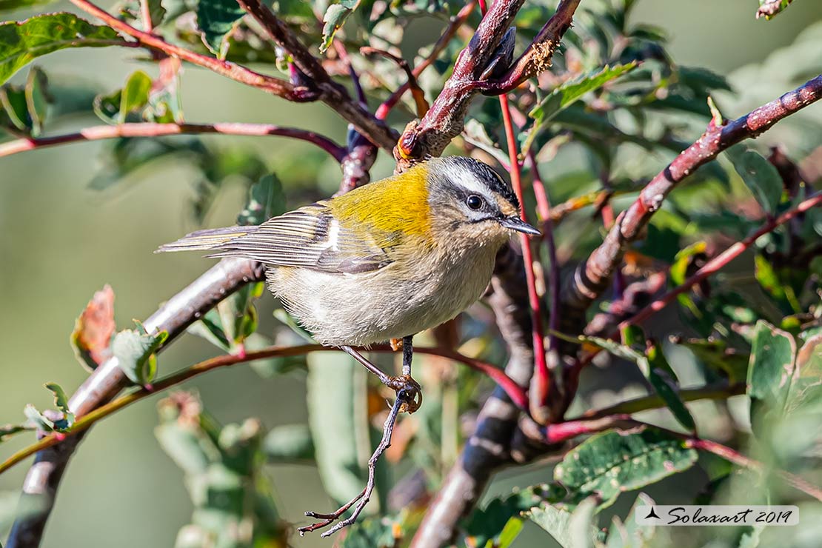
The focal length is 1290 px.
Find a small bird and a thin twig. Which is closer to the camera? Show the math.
Small bird: pixel (381, 255), depth ≈ 31.4 cm
Thin twig: pixel (535, 299), depth ≈ 28.1 cm
Depths: 28.1 < 31.4
Closer to the camera: thin twig
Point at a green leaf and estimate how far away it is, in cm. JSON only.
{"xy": [339, 425], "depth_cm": 34.7}
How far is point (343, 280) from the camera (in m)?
0.32
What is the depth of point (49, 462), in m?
0.28
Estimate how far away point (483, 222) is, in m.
0.31
